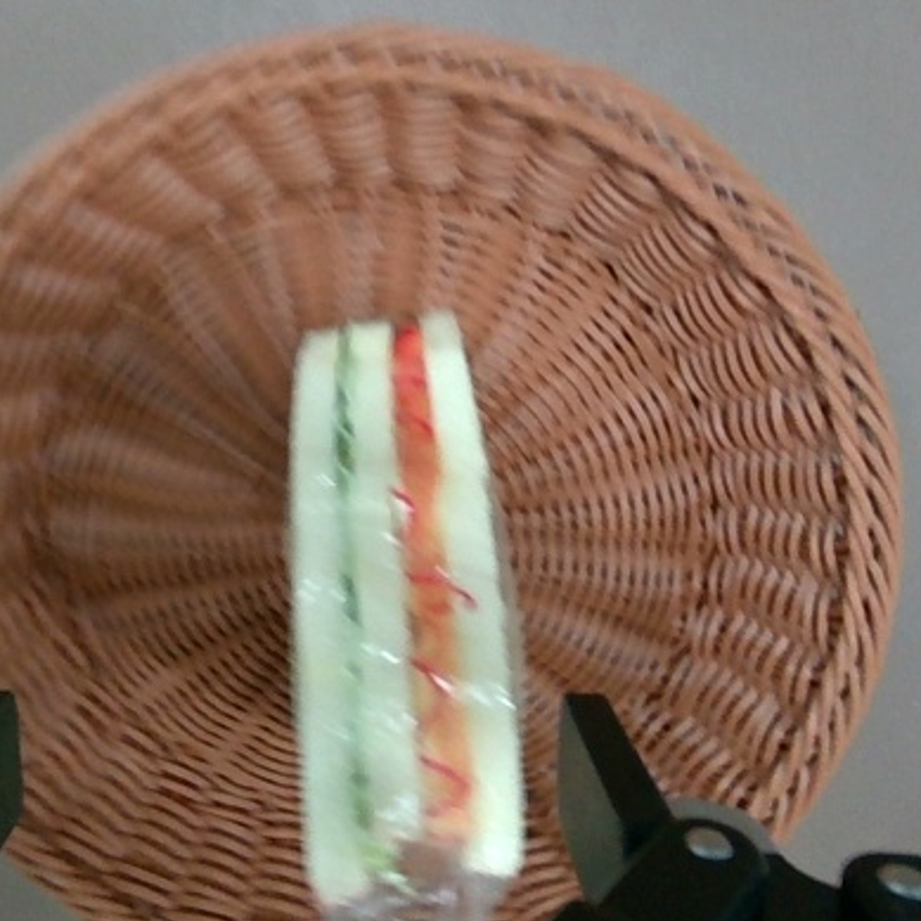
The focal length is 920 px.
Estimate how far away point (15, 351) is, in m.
0.27
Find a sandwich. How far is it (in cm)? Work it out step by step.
Location: (401, 614)
Edges: (294, 643), (514, 635)
Span in pixels = √((514 - 294)² + (643 - 635)²) = 220 px
Real span ≈ 5.1 cm
Depth = focal length × real span / span in pixels = 920 × 5.1 / 220 = 21.3 cm
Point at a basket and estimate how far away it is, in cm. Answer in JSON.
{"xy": [74, 401], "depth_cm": 29.4}
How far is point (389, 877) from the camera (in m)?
0.19
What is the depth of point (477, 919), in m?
0.20
